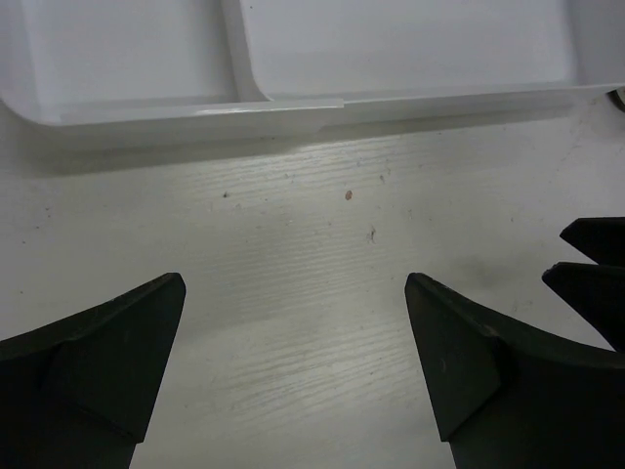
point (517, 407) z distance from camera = 2.8 inches
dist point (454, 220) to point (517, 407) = 7.5 inches
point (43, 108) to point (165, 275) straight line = 4.1 inches
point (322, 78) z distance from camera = 8.5 inches
